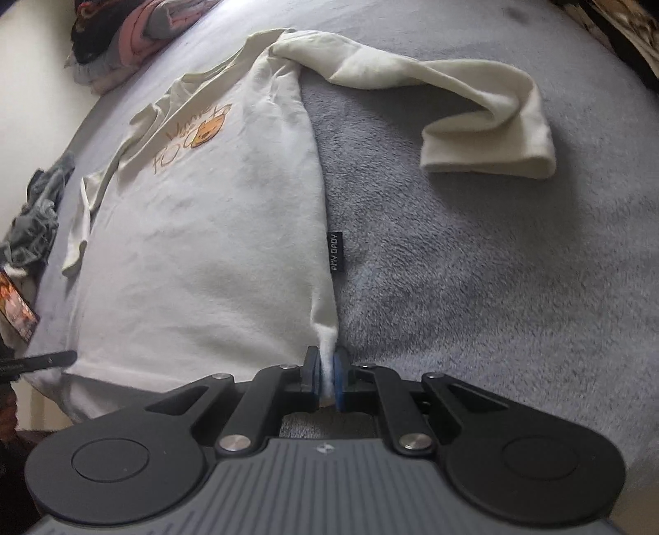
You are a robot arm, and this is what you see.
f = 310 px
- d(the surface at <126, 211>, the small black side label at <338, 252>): 30 cm
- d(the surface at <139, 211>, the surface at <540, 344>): 38 cm
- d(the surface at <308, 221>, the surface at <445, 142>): 10 cm
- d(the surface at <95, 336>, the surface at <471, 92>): 39 cm
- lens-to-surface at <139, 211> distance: 30 cm
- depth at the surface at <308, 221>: 19 cm
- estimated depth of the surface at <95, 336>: 26 cm
